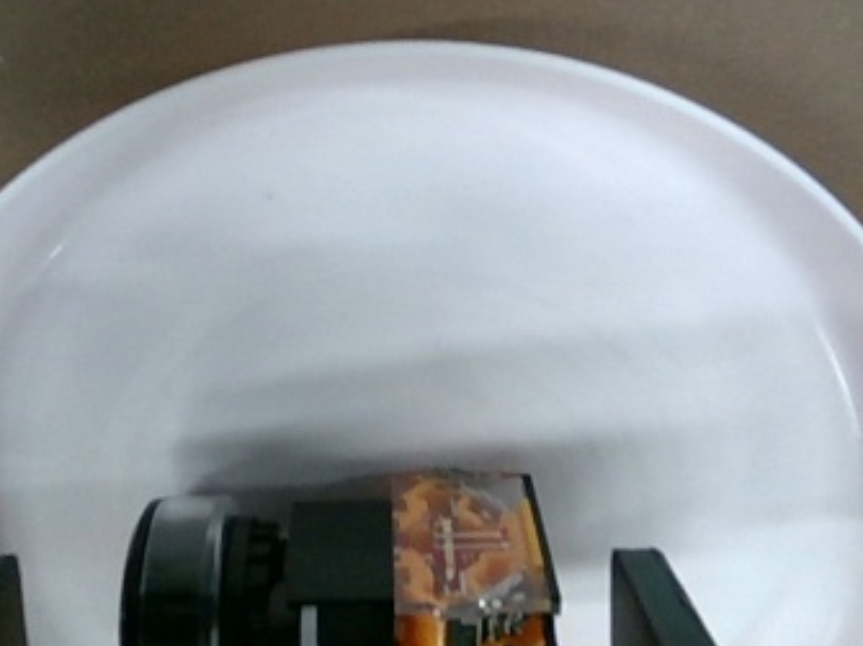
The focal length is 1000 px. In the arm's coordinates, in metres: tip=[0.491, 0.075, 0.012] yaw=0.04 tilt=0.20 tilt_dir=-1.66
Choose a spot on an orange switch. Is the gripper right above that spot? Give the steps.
Orange switch: pixel (369, 624)
Spot straight below the gripper: (315, 570)
Error right in the picture ~ 0.009 m
Error up in the picture ~ 0.004 m
Picture right, in the arm's axes = (cos(yaw), sin(yaw)) = (cos(0.04), sin(0.04)) = (0.999, 0.040)
Picture up, in the arm's axes = (-sin(yaw), cos(yaw)) = (-0.040, 0.999)
Move = error right * picture right + error up * picture up = 0.009 * (0.999, 0.040) + 0.004 * (-0.040, 0.999) = (0.009, 0.004) m
Target = tip + move = (0.491, 0.075) + (0.009, 0.004) = (0.500, 0.079) m
Length of the move = sqrt(0.009**2 + 0.004**2) = 0.010 m
Lined up (within 0.02 m)? 0.010 < 0.02, so yes
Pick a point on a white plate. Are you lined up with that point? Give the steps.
White plate: pixel (428, 230)
Spot straight below the gripper: (315, 570)
Error right in the picture ~ 0.018 m
Error up in the picture ~ 0.054 m
Picture right, in the arm's axes = (cos(yaw), sin(yaw)) = (cos(0.04), sin(0.04)) = (0.999, 0.040)
Picture up, in the arm's axes = (-sin(yaw), cos(yaw)) = (-0.040, 0.999)
Move = error right * picture right + error up * picture up = 0.018 * (0.999, 0.040) + 0.054 * (-0.040, 0.999) = (0.016, 0.055) m
Target = tip + move = (0.491, 0.075) + (0.016, 0.055) = (0.507, 0.130) m
Length of the move = sqrt(0.016**2 + 0.055**2) = 0.057 m
Lined up (within 0.02 m)? 0.057 >= 0.02, so no
